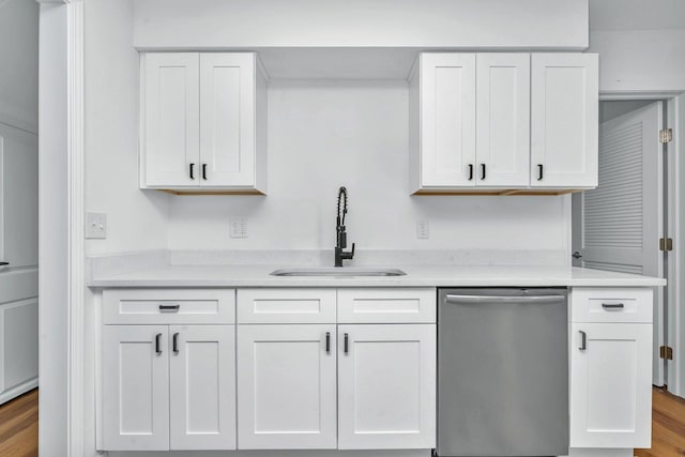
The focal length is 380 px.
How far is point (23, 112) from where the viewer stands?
98.5 inches

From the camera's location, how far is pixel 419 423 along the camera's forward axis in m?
1.65

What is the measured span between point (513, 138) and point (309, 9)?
126 cm

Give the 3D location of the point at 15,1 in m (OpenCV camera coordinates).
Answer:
(-1.92, -1.34, 2.24)

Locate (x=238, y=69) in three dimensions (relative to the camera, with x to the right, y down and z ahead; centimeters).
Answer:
(-55, -84, 200)

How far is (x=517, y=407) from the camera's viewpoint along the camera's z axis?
5.38ft

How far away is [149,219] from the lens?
2135 mm

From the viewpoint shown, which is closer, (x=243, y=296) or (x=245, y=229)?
(x=243, y=296)

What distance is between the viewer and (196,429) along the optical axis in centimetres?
164

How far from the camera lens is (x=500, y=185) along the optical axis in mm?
2027

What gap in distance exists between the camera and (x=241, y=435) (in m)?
1.64

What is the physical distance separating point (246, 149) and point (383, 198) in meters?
0.89

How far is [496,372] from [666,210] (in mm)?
1960

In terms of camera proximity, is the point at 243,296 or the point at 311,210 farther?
the point at 311,210

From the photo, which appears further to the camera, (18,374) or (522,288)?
(18,374)

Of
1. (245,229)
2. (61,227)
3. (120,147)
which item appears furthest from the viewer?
(245,229)

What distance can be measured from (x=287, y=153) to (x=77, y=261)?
1267mm

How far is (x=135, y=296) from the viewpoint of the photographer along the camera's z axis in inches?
64.3

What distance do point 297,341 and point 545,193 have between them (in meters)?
1.73

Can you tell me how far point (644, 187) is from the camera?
8.75 ft

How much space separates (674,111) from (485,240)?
1551mm

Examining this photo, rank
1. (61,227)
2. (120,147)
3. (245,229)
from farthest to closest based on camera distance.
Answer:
(245,229), (120,147), (61,227)

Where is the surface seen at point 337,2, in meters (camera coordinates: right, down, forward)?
(-0.03, -1.18, 1.98)
